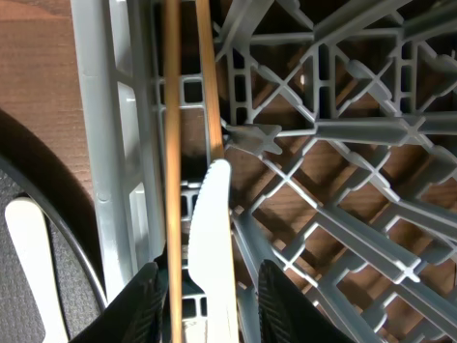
Prompt: left shift needed to align gripper with the white plastic utensil at x=24, y=216?
Response: yes

Prompt: By how much should the gripper move forward to bring its tips level with the white plastic utensil at x=24, y=216? Tell me briefly.
Response: I'd say 3.7 inches.

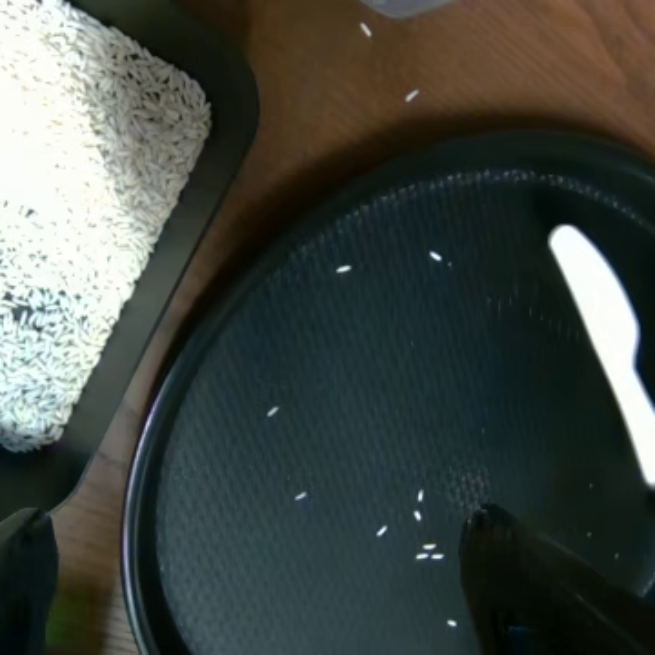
Prompt: left shift needed to align gripper with the white plastic utensil at x=590, y=275?
Response: no

Prompt: By how much should the gripper move forward to bring its tips level with the white plastic utensil at x=590, y=275? Tell me briefly.
Response: I'd say 8.1 inches.

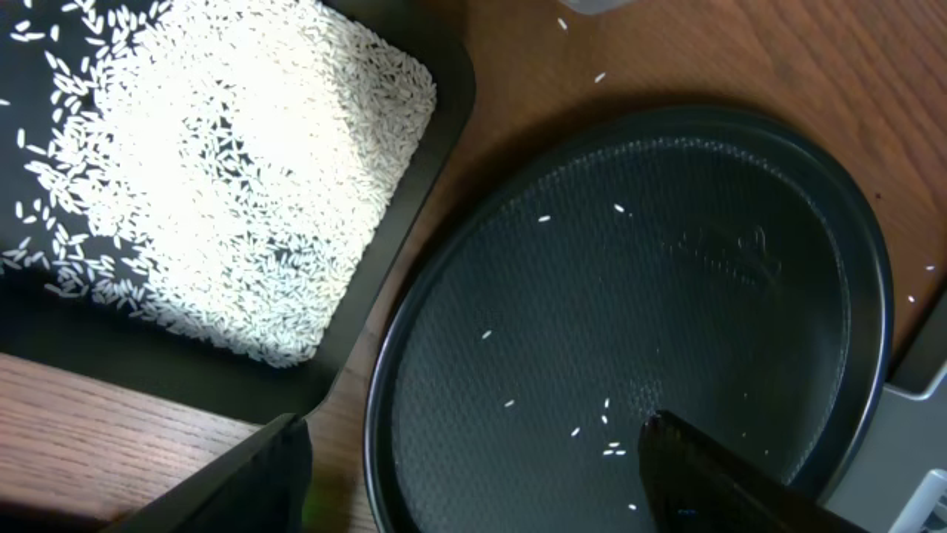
Prompt: left shift needed to align gripper with the shallow black tray at x=80, y=338?
Response: yes

Prompt: By how much should the gripper move forward to bring its tips level with the shallow black tray at x=80, y=338? Tell me briefly.
Response: I'd say 3.8 inches.

